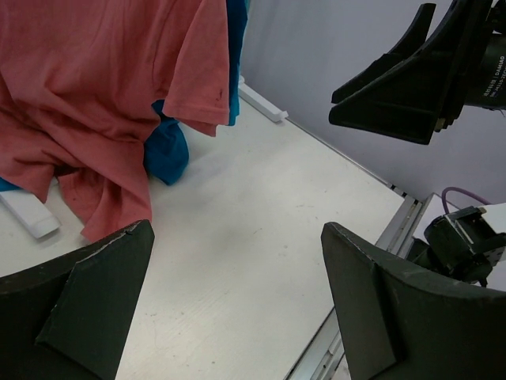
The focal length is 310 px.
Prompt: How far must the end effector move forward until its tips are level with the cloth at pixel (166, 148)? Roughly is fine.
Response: 32 cm.

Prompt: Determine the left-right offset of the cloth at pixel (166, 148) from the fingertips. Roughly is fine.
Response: 14 cm left.

